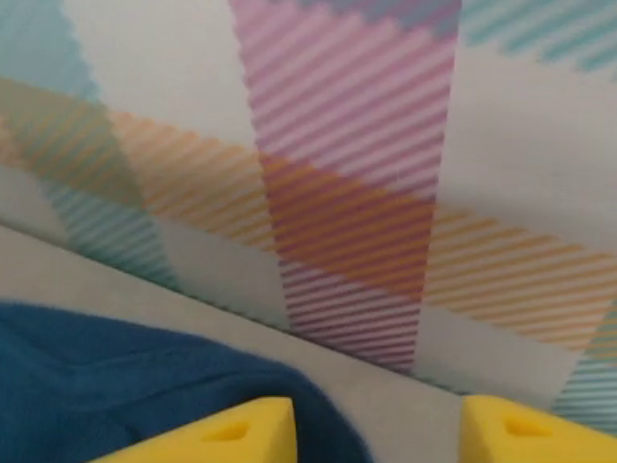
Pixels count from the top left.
For this image, determine the depth of the spot at pixel (x=519, y=327). Reply in plain English. -> From the look of it, the spot at pixel (x=519, y=327) is 325 mm from the camera.
What's the depth to the spot at pixel (x=391, y=328)? Reply in plain English. -> Seen from the camera, the spot at pixel (x=391, y=328) lies at a depth of 382 mm.
is the spot at pixel (x=185, y=314) further away than 300 mm from cam -> yep
how much deeper in the frame is the spot at pixel (x=563, y=264) than the spot at pixel (x=291, y=29)
Reply in plain English. -> The distance from the camera to the spot at pixel (x=563, y=264) exceeds that to the spot at pixel (x=291, y=29) by 39 mm.
Pick the nearer of the spot at pixel (x=479, y=381) and the spot at pixel (x=505, y=217). Reply in plain English. -> For the spot at pixel (x=479, y=381) versus the spot at pixel (x=505, y=217), closer to the camera is the spot at pixel (x=505, y=217).
